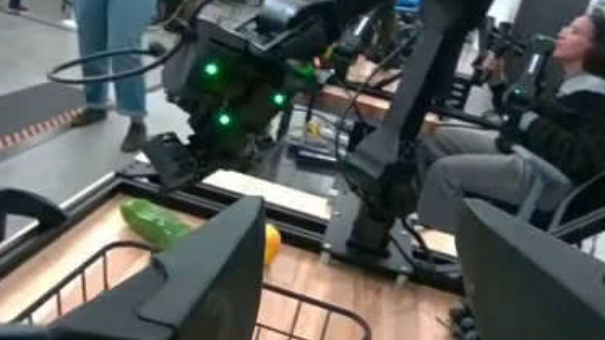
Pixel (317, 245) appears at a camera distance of 73.9 cm.
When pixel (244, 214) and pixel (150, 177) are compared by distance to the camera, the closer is pixel (244, 214).
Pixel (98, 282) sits 57.7 cm from the camera.
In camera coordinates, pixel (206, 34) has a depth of 48.1 cm.
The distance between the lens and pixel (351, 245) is 73.3 cm.
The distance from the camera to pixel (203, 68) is 48.5 cm.
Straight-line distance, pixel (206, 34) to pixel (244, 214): 41.6 cm.
